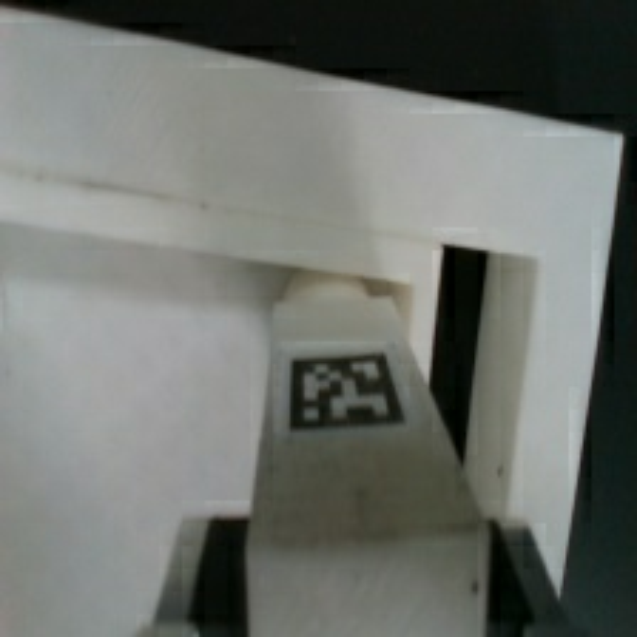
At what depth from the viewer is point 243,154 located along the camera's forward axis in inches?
4.39

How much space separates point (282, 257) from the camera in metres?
0.116

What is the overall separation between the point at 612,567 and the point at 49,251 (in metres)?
0.209

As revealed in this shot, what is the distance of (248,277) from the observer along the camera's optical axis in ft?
0.473

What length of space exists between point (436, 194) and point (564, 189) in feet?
0.112

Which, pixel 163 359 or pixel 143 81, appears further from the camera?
pixel 163 359

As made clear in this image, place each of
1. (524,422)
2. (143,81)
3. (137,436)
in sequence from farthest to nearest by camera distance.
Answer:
(137,436) → (524,422) → (143,81)

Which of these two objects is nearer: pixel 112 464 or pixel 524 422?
pixel 524 422

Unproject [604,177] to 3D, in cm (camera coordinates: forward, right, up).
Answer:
(11.9, 7.4, 2.0)

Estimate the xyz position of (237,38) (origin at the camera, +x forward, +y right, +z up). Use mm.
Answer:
(135, -26, 46)

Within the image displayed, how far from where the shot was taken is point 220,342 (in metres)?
0.147

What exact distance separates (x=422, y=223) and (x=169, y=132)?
0.213ft

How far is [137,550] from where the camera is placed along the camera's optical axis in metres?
0.155

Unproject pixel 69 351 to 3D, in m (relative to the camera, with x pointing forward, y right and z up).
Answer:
(0.143, -0.080, -0.007)

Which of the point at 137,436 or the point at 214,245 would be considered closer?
the point at 214,245

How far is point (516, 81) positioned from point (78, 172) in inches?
5.00

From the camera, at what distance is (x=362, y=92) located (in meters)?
0.111

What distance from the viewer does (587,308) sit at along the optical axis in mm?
124

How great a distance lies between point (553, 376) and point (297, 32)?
0.093m

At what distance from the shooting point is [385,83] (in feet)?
0.459

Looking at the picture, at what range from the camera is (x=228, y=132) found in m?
0.111

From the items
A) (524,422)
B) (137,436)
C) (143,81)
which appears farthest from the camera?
(137,436)

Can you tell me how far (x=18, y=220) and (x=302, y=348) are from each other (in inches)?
2.91
